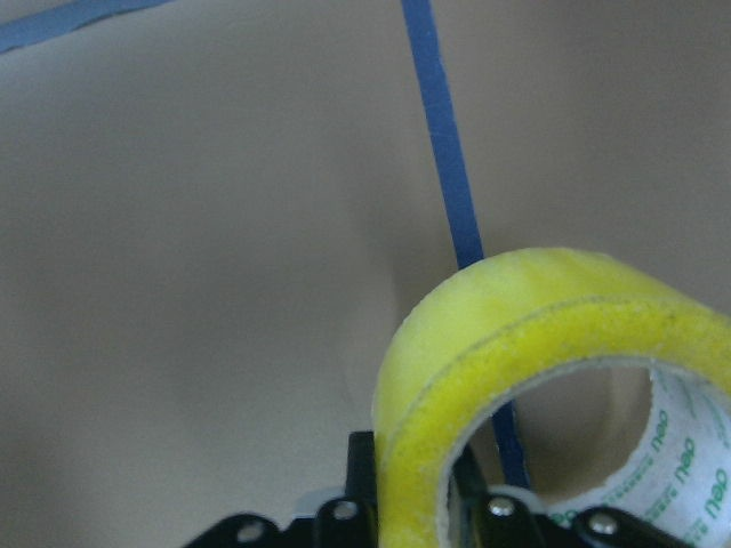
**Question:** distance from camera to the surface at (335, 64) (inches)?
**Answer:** Approximately 7.5 in.

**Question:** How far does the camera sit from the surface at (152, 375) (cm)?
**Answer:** Around 21.1 cm.

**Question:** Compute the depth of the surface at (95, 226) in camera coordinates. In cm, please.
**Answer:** The depth is 20.4 cm.

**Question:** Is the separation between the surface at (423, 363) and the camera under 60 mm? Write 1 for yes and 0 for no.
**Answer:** 0

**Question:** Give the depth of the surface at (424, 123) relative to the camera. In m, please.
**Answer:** About 0.190 m.

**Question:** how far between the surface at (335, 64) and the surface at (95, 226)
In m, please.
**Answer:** Close to 0.110 m.

